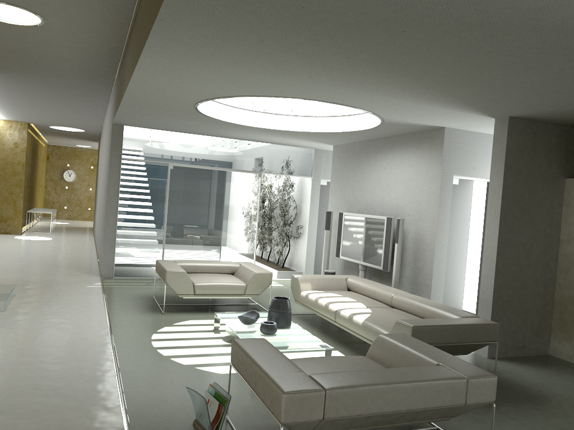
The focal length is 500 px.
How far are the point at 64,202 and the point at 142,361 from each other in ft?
64.7

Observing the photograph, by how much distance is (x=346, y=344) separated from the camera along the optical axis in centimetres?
569

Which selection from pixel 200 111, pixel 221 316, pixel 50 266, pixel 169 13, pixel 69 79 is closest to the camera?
pixel 169 13

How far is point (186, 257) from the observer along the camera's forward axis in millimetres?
9226

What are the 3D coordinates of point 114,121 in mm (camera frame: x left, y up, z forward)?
(2904, 1577, 8347)

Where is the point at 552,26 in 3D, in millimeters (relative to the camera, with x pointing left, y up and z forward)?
(-1535, 1088, 2868)

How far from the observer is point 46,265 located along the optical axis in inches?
377

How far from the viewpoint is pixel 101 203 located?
11.2 meters

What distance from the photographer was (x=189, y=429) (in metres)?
3.33

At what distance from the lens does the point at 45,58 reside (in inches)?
272

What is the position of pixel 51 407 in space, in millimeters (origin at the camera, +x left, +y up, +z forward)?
(1653, -1358, 3495)

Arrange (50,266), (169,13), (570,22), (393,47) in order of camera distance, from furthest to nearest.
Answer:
(50,266)
(393,47)
(169,13)
(570,22)

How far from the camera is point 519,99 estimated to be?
468cm

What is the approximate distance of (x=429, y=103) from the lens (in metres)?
5.13

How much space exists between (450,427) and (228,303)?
4241mm

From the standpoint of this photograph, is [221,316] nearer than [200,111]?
Yes

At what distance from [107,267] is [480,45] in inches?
289

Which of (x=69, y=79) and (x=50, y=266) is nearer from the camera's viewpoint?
(x=69, y=79)

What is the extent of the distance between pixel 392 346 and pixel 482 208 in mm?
3895

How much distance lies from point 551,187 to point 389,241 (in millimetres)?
2183

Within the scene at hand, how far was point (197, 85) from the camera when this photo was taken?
512 cm

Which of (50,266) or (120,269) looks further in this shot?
(50,266)

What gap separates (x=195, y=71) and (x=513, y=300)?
425 cm
